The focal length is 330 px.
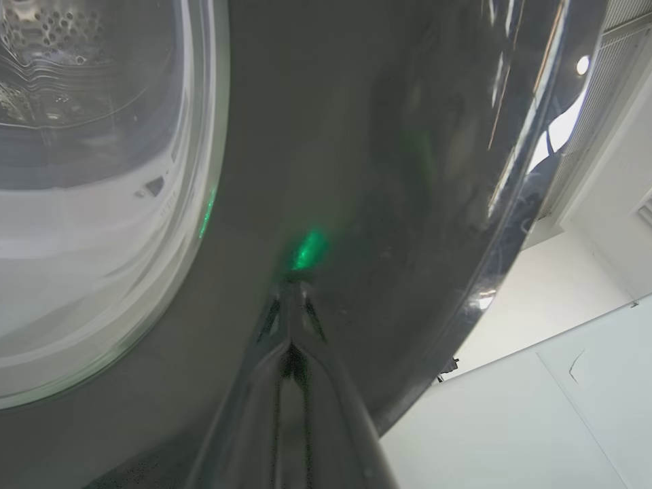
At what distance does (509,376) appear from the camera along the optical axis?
1.272m

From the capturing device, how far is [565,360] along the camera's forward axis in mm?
1257

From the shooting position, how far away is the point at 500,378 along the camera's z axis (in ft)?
4.188

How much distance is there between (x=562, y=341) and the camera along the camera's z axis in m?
1.283

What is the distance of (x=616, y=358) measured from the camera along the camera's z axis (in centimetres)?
122.3
